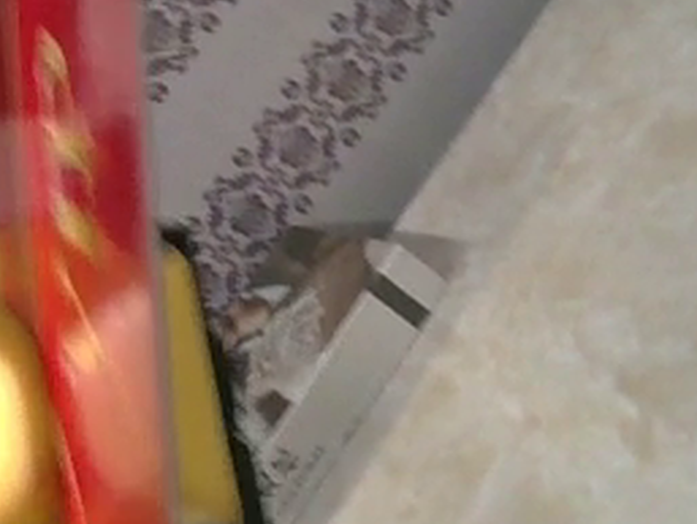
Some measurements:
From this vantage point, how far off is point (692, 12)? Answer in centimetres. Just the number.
60.3
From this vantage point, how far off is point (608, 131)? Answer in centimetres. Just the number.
59.7
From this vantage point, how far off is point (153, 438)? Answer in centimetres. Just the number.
7.2
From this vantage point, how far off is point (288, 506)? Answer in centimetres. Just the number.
59.6
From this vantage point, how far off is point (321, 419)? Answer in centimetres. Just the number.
60.0
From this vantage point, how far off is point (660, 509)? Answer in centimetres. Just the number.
41.6
